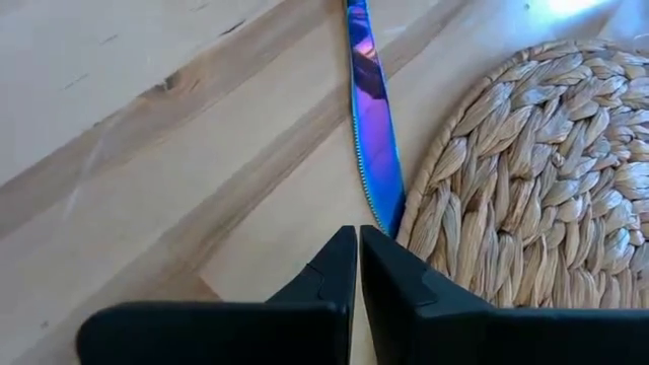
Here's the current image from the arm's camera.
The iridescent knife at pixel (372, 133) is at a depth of 148 mm.
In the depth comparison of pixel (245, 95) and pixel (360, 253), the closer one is pixel (360, 253).
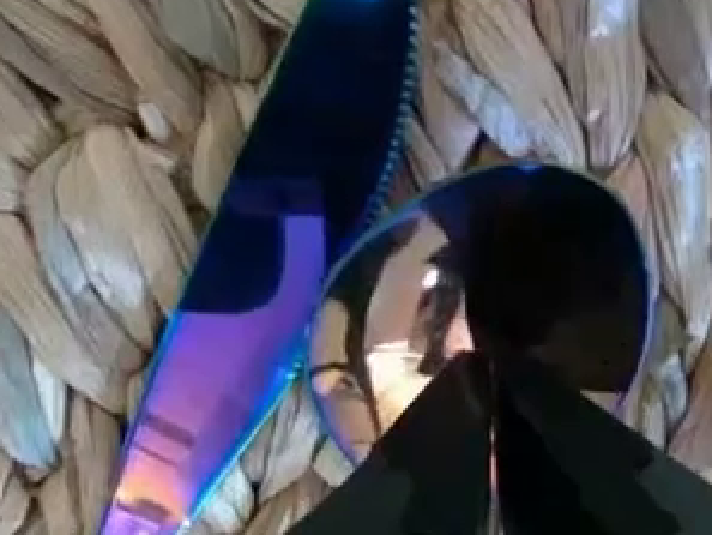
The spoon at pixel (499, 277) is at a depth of 104 mm.
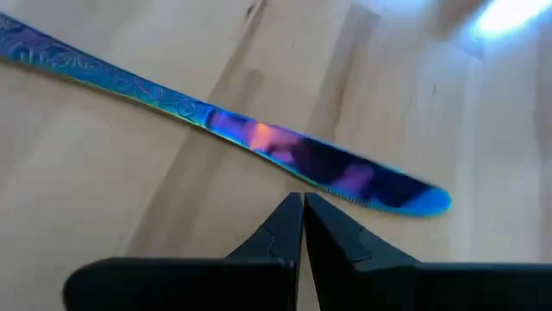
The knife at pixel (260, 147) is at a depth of 110 mm.
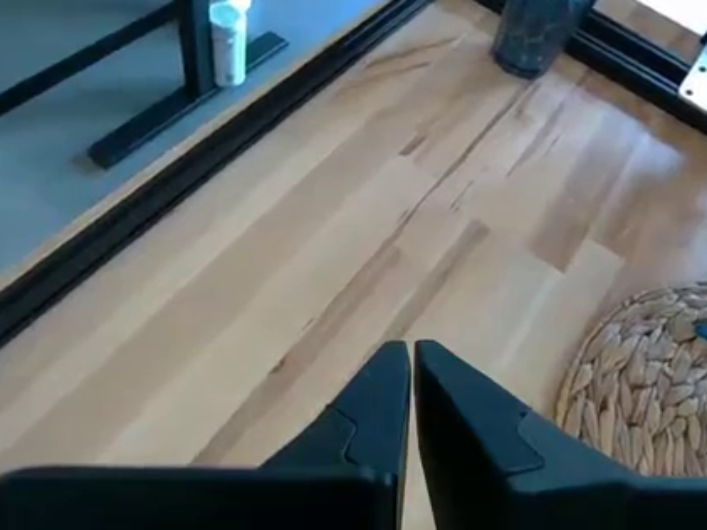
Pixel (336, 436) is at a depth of 66 mm.
